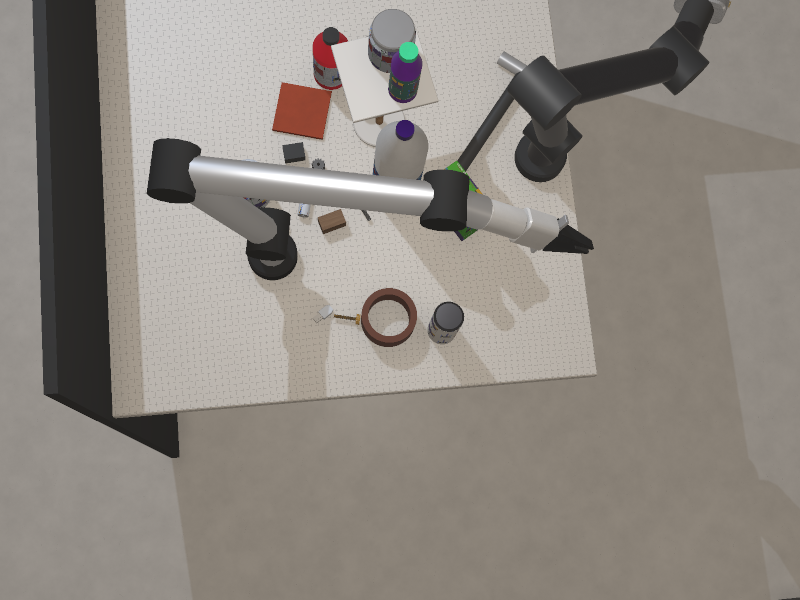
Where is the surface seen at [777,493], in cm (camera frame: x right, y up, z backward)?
(98.0, -50.2, -288.5)

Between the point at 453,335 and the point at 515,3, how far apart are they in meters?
0.694

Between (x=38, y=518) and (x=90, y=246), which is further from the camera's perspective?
(x=38, y=518)

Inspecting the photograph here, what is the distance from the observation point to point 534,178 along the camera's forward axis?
81.97 inches

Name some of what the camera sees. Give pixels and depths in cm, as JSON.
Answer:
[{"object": "can", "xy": [445, 322], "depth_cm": 189.8}, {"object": "bottle", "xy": [325, 58], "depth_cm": 199.6}]

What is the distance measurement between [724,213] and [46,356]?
6.690 feet

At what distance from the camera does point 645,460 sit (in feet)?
9.459

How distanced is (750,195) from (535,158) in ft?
4.048

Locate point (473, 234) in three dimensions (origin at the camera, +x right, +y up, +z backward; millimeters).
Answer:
(137, 122, -2073)

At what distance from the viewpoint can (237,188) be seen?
158.9cm

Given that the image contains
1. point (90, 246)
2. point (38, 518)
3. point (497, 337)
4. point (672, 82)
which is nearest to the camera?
point (672, 82)

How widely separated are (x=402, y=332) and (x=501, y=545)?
3.418 feet

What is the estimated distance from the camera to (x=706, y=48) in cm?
313.8

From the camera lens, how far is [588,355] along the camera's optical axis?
2038 mm

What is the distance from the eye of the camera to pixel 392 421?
9.402 ft

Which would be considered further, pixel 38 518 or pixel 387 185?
pixel 38 518

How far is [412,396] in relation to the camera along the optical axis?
288.2cm

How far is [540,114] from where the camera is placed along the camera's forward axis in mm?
1579
